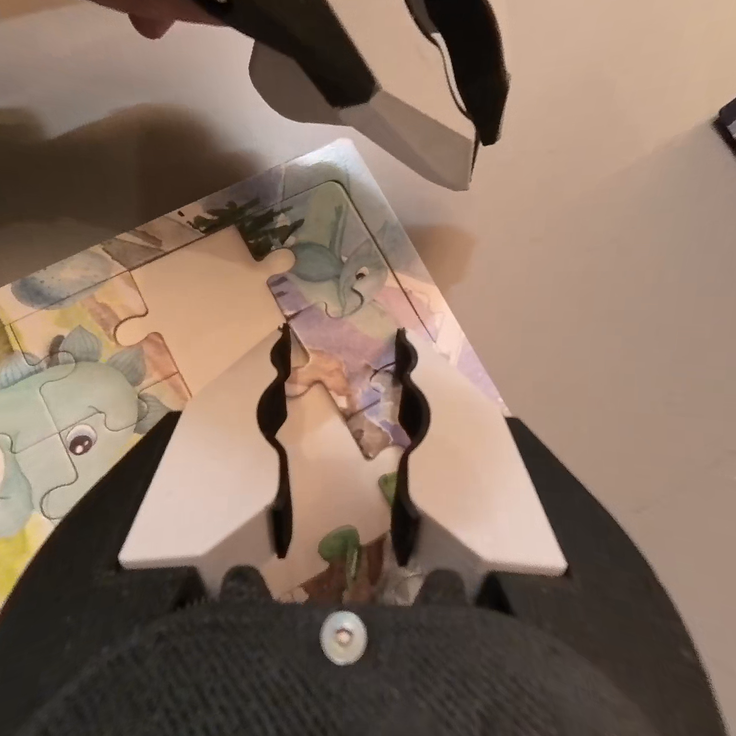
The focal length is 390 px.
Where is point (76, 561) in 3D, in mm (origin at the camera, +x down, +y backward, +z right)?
(30, -59, -46)

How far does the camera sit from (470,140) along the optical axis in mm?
118

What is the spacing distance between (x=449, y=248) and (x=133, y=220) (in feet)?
0.428

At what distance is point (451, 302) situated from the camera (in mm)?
166

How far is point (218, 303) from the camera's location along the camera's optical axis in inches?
6.03

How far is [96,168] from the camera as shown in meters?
0.154

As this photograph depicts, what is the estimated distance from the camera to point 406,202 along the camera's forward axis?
0.170 meters

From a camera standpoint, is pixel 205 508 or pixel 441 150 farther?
pixel 441 150

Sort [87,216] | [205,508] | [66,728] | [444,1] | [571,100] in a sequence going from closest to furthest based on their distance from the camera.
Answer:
[66,728] → [205,508] → [444,1] → [87,216] → [571,100]

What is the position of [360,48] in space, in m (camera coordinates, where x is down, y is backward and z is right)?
(-0.067, -0.081, -0.002)

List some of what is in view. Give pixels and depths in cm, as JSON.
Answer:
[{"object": "puzzle", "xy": [202, 298], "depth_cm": 15.3}]

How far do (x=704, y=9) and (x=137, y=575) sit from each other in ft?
1.067

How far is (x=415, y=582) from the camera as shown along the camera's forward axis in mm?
148

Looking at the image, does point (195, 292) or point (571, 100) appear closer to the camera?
point (195, 292)

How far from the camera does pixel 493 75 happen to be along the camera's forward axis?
11.8 centimetres

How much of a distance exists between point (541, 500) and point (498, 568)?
1.7 centimetres

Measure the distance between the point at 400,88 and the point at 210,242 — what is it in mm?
97

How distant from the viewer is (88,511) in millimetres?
67
